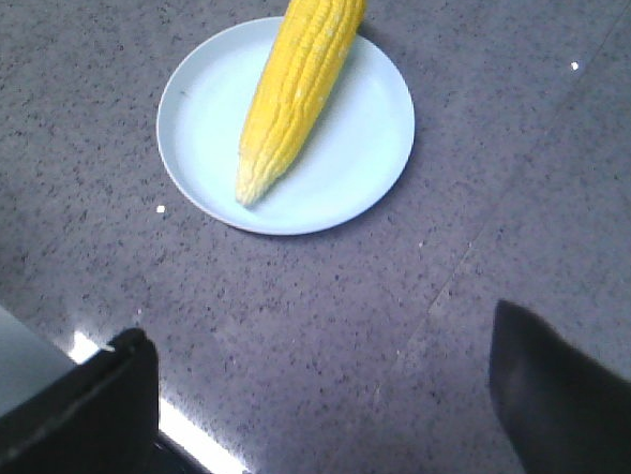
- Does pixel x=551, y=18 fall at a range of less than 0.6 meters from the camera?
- yes
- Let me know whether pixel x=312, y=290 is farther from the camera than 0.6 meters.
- no
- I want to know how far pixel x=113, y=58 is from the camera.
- 0.417 meters
